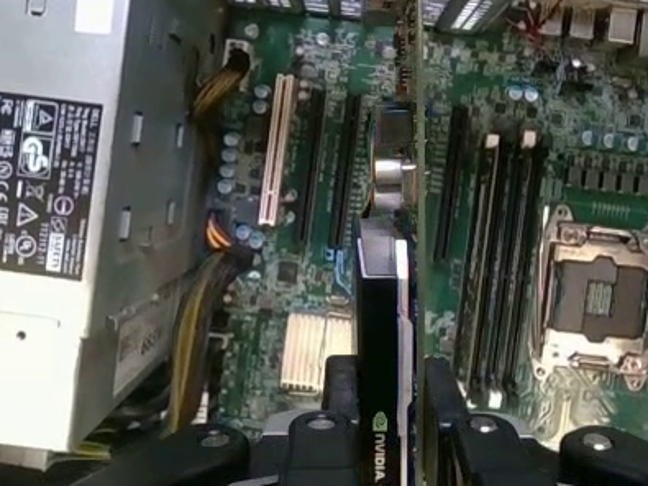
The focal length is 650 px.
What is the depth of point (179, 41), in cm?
30.3
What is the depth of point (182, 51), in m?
0.31
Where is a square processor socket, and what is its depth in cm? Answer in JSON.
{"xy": [601, 276], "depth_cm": 37.3}
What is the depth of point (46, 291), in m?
0.24
